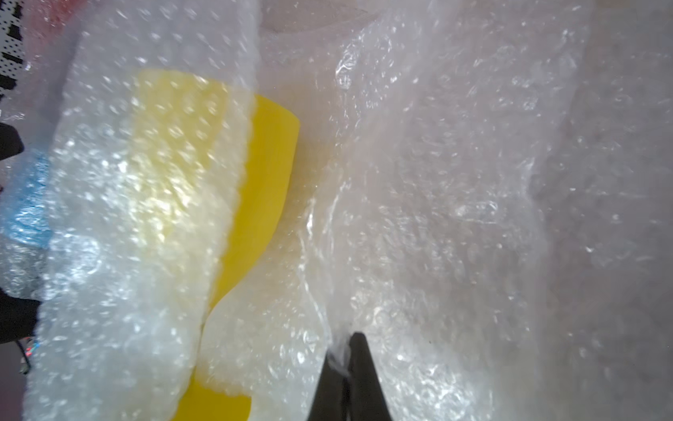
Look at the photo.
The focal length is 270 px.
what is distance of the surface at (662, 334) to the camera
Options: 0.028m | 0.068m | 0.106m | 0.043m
0.106m
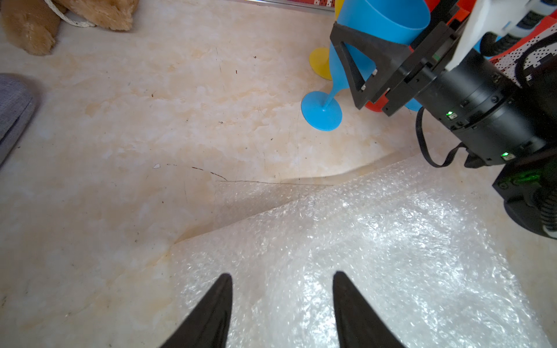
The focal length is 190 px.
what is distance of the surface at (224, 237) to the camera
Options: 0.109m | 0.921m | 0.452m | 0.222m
0.222m
